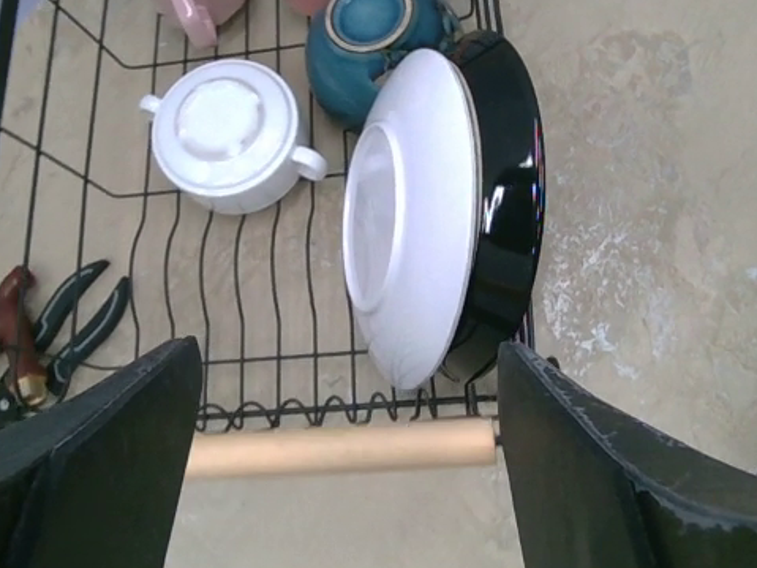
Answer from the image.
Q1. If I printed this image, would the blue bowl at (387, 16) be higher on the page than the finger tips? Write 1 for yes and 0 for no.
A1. 1.

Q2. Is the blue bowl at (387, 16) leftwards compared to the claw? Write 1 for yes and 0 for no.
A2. 0

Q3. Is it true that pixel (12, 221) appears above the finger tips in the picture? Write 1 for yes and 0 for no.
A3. 1.

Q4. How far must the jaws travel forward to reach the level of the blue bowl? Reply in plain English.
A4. Along the tool axis, the blue bowl sits beyond the tool tip by 338 mm.

